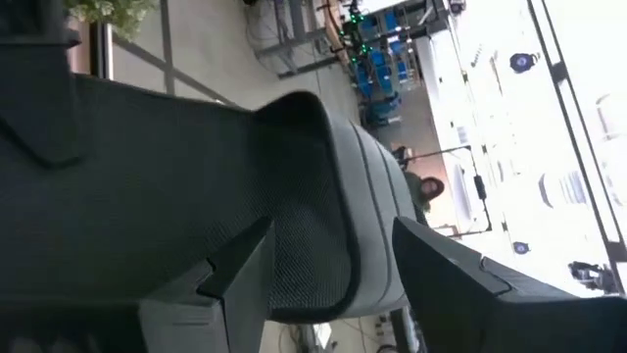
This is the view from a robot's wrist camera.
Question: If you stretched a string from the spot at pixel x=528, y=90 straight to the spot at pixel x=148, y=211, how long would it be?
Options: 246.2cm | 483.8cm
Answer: 483.8cm

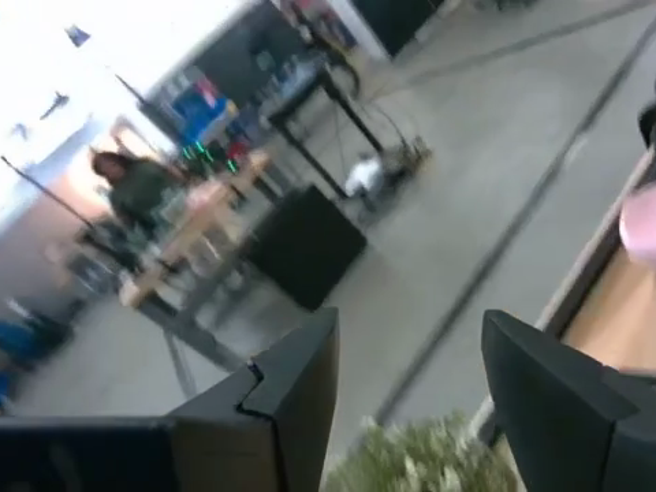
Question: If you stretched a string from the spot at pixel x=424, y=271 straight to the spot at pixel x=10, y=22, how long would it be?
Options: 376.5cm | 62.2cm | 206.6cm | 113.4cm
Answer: 376.5cm

